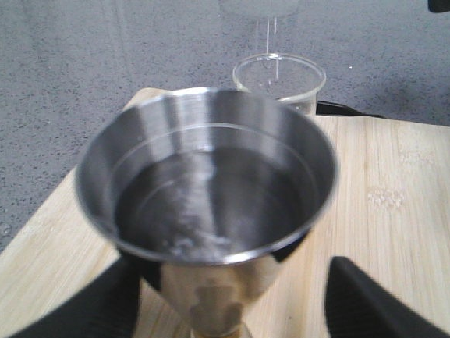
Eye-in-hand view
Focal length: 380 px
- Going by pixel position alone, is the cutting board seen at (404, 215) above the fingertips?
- Yes.
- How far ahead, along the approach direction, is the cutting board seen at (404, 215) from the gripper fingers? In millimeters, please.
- 92 mm ahead.
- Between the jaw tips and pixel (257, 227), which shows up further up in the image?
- Pixel (257, 227) is further up in the image.
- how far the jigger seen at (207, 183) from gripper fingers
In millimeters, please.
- About 33 mm from the jigger seen at (207, 183).
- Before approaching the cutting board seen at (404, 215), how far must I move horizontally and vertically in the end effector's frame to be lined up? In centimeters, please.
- Shift 9.4 cm right and 2.5 cm down.
